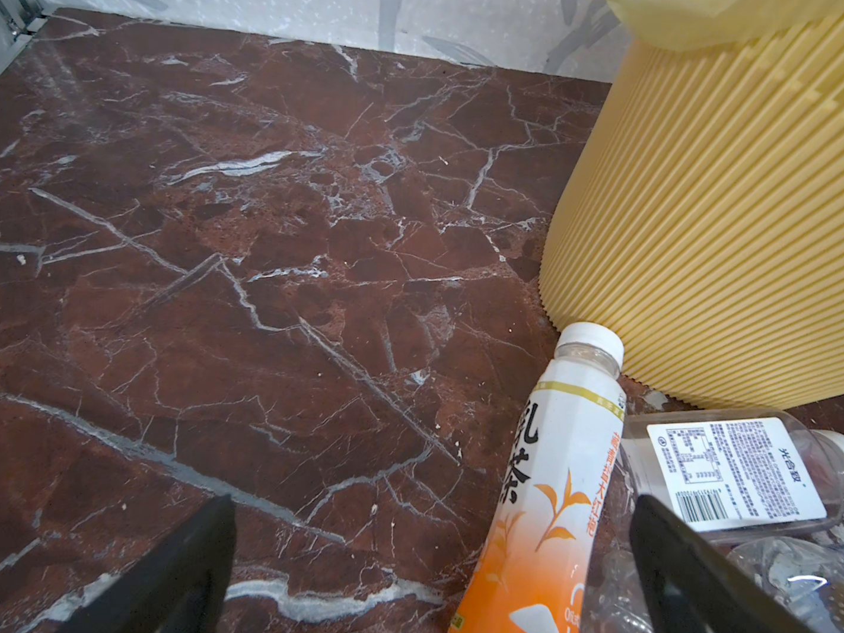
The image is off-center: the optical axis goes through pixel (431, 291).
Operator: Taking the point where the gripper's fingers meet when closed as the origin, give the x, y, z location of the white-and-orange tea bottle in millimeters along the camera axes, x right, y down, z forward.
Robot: 40, 72, 77
